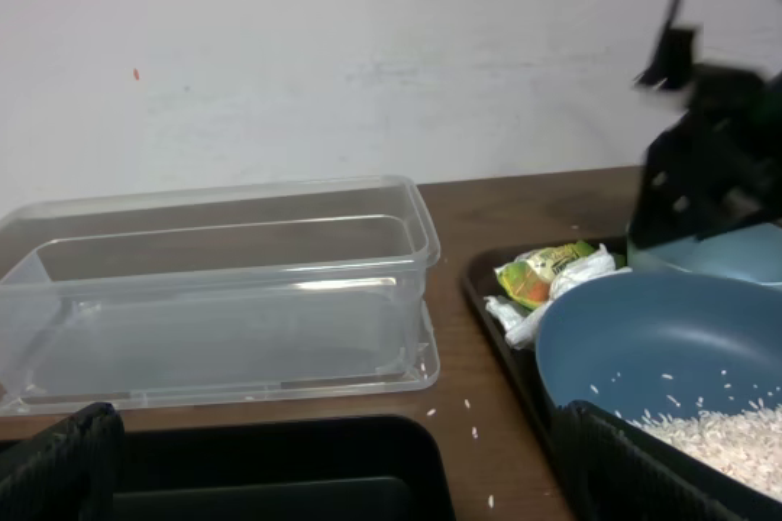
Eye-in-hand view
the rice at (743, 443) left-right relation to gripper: right
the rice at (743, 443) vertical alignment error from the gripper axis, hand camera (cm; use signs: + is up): -12.9
